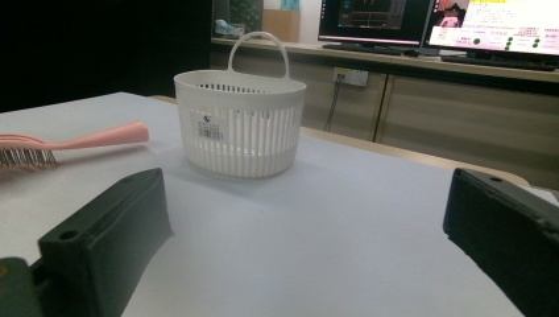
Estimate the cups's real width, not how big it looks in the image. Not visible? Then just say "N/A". N/A
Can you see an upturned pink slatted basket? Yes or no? no
